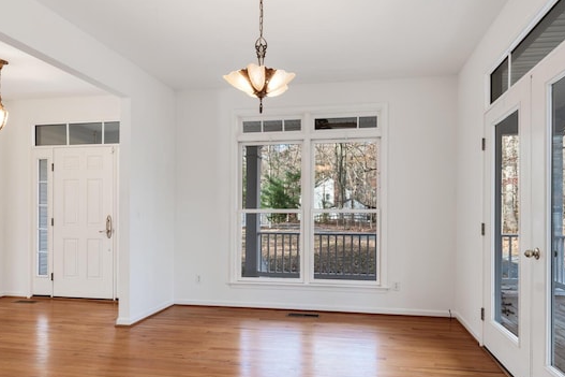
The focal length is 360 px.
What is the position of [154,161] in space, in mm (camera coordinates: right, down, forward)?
(-1590, -330, 4674)

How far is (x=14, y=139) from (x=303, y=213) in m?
4.52

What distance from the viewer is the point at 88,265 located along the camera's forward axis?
5.35 metres

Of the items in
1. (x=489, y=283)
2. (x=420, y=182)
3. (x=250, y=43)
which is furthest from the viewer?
(x=420, y=182)

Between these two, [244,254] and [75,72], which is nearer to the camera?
[75,72]

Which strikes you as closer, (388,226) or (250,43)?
(250,43)

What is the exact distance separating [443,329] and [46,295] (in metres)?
5.47

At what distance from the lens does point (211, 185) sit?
5.00 m

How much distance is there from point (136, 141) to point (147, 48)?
1.03 meters

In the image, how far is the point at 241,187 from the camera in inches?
198

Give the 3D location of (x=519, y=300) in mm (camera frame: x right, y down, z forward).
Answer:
(1720, 809, 2521)

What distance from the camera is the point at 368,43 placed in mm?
3621

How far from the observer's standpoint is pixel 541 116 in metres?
2.24

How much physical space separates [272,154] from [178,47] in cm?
176

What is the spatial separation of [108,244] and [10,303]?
151 centimetres

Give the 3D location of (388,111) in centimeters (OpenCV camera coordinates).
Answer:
(134, -96, 453)

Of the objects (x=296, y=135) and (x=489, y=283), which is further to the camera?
(x=296, y=135)

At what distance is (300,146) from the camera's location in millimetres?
4861

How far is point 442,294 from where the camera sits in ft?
14.1

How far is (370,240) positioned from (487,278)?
1.66 metres

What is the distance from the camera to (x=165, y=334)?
12.4 ft

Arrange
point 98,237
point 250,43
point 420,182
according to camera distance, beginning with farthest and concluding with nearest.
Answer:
point 98,237, point 420,182, point 250,43

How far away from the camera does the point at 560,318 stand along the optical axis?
2037 mm
